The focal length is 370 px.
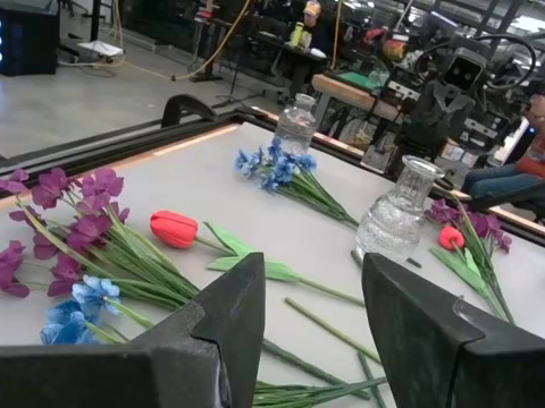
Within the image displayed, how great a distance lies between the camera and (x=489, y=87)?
1.748ft

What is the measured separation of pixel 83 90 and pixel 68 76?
40.8 centimetres

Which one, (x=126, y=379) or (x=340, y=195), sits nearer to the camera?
(x=126, y=379)

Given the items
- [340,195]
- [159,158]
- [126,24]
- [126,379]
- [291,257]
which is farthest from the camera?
[126,24]

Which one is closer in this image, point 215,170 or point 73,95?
point 215,170

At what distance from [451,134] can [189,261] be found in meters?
0.388

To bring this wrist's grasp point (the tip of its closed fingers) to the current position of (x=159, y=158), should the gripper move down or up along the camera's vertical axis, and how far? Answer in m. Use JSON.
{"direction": "up", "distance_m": 0.088}

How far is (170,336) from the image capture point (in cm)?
6.0

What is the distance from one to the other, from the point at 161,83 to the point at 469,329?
487.3 cm

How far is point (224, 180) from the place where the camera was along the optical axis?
21.22 inches

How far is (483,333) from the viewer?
0.196ft

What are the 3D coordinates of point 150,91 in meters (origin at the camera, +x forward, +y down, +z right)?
(4.086, -1.243, -1.344)

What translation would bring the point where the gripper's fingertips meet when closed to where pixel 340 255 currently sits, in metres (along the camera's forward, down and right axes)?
(0.344, 0.044, 0.071)

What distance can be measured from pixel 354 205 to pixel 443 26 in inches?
12.64

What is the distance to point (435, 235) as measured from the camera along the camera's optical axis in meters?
0.592

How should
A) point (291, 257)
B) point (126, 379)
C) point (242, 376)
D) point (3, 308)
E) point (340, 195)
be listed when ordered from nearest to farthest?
point (126, 379), point (242, 376), point (3, 308), point (291, 257), point (340, 195)

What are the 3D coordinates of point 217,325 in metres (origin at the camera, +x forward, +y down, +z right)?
(0.064, 0.021, -0.010)

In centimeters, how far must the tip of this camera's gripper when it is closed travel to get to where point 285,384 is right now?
19.6

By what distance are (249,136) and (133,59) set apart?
15.809ft

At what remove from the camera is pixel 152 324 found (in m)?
0.275

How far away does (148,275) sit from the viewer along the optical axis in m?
0.308

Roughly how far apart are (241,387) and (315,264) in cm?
35.2

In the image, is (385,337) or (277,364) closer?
(385,337)

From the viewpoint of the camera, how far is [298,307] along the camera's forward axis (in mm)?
346

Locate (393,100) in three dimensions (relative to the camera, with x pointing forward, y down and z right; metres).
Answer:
(0.570, -0.162, 0.189)

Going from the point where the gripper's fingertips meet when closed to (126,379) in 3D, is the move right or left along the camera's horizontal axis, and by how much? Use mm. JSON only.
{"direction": "left", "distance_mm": 27}

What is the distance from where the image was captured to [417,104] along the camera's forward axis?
1.792ft
